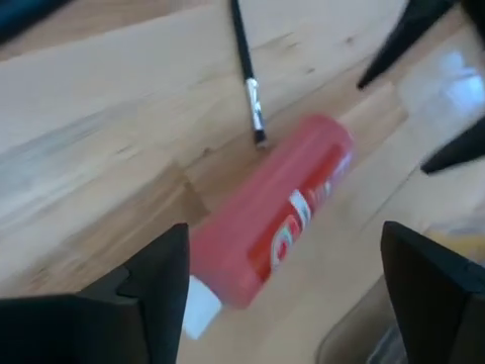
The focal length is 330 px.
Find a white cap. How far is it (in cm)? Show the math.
Location: (204, 303)
Edges: (198, 338), (206, 287)
Span in pixels = √((206 - 198)² + (338 - 287)²) = 52 px
True span ≈ 2.7 cm
Distance from the camera = focal length · true span / span in pixels = 330 · 2.7 / 52 = 17.1 cm
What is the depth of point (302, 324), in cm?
23.6
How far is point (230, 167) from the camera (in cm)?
23.3
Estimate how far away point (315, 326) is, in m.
0.24
